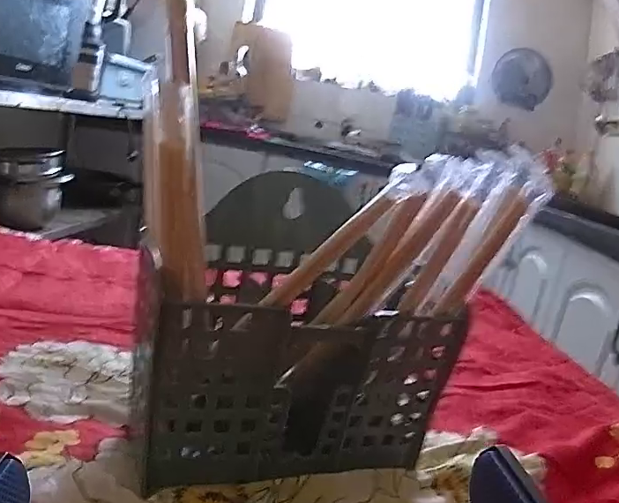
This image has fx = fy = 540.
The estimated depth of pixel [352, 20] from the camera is 97.1 inches.
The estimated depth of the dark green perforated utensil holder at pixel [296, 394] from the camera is 10.3 inches.
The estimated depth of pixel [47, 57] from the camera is 42.6 inches.
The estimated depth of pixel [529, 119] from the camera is 92.9 inches.
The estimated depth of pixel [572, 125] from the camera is 92.0 inches.
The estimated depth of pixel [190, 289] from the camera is 8.9 inches.
